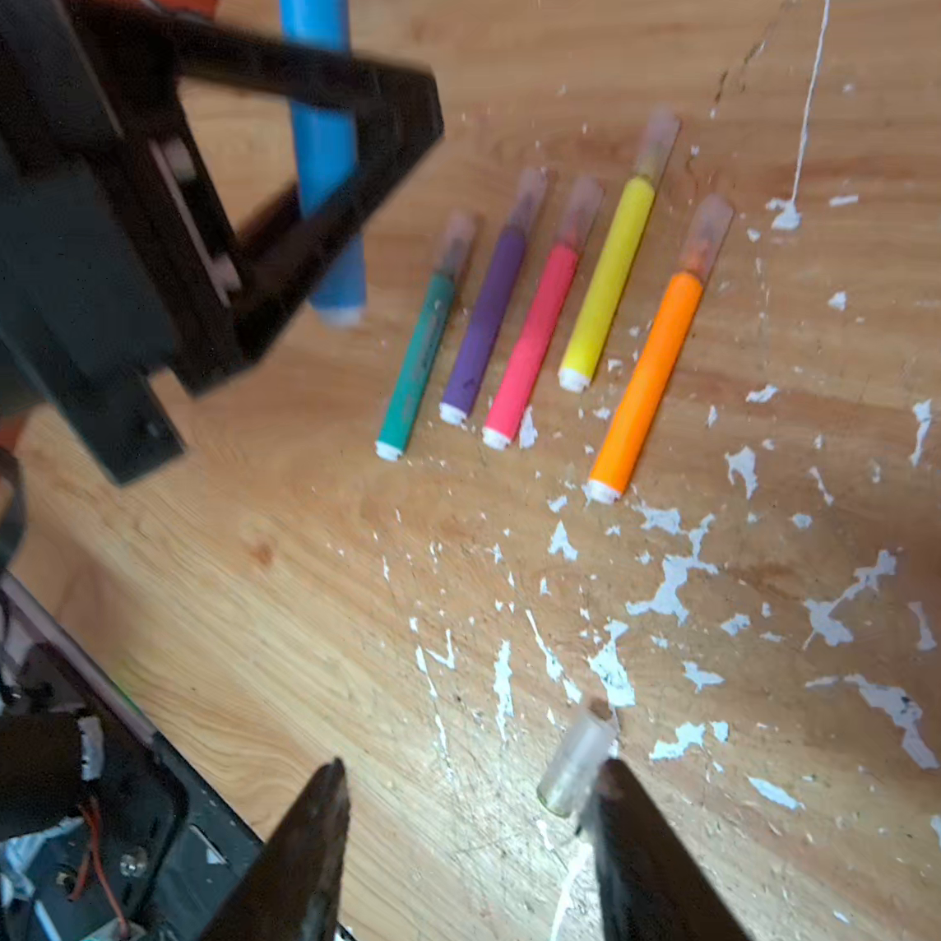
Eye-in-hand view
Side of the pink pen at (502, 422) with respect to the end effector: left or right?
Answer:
right
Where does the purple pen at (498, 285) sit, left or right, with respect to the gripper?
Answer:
right
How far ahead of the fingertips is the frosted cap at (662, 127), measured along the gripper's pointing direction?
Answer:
24.6 cm
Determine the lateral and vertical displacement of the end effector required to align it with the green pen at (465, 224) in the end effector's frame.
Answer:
0.1 cm right and 6.5 cm up
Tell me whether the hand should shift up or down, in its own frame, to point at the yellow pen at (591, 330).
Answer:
up
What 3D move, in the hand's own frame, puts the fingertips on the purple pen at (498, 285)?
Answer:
1.7 cm right, 4.0 cm up and 23.6 cm forward
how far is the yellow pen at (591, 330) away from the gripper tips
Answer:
20.5 cm
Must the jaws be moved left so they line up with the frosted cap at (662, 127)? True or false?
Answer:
false
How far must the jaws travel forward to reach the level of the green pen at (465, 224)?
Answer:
27.3 cm
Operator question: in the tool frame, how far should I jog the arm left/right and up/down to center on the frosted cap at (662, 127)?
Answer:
9.6 cm right and 10.7 cm up
